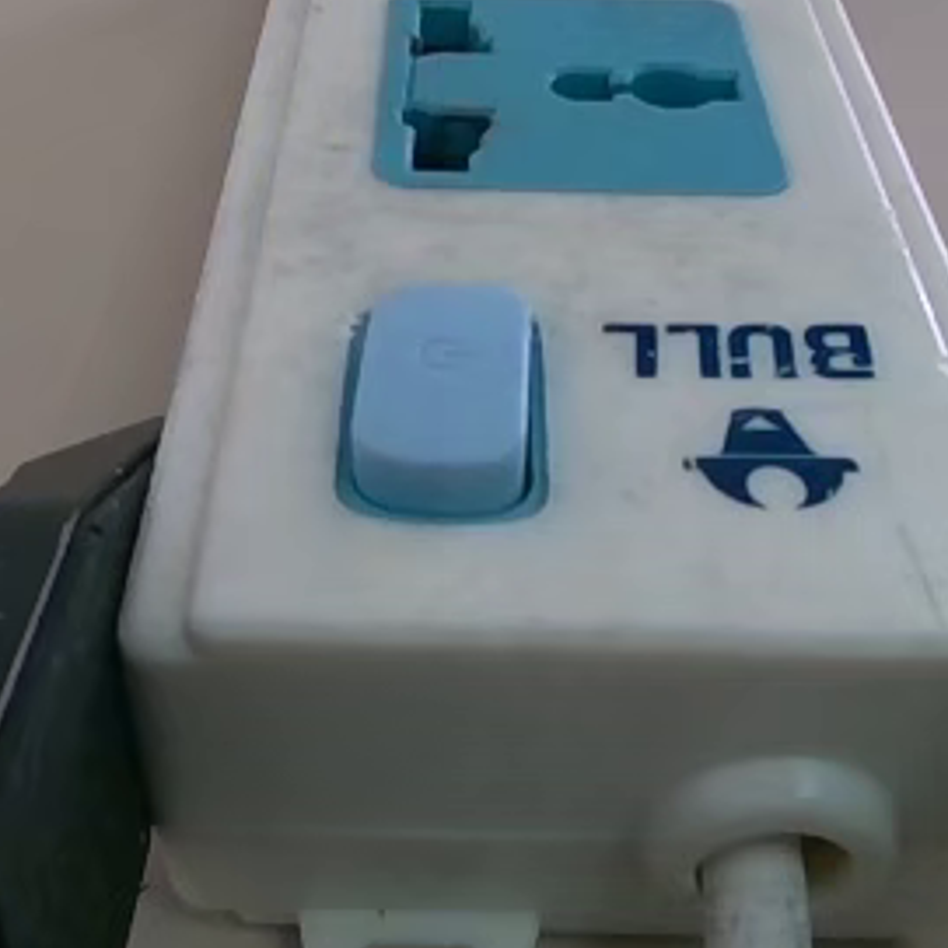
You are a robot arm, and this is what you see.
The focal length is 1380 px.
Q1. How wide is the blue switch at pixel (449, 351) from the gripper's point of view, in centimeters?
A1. 1.1

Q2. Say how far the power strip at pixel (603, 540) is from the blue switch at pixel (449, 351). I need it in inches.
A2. 0.6

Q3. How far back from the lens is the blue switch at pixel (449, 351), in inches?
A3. 3.4

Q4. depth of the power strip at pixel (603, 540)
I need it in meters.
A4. 0.081

